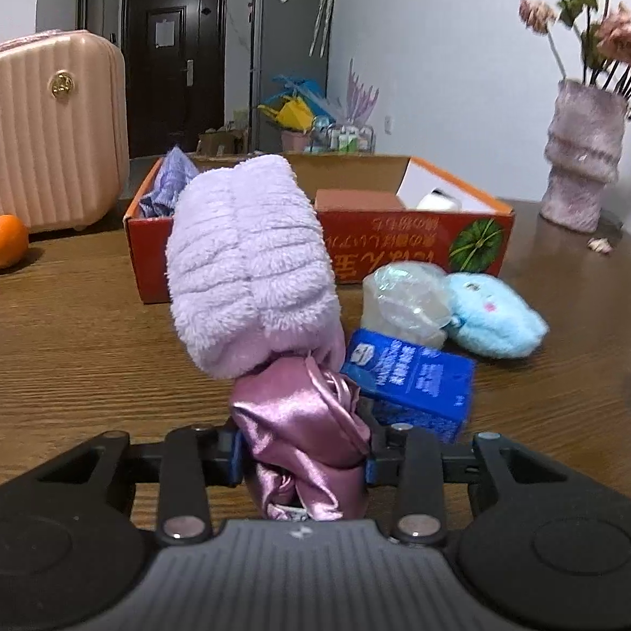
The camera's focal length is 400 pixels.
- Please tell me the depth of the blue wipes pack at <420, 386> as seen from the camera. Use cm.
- 19.8 centimeters.
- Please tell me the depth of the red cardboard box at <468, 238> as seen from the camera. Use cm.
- 32.3 centimeters.
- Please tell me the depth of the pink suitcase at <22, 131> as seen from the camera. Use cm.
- 32.7 centimeters.
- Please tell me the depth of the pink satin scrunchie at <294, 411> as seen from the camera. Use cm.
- 11.4 centimeters.
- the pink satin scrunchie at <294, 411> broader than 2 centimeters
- Yes.
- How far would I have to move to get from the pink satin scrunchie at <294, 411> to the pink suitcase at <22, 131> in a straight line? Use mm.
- 433 millimeters.
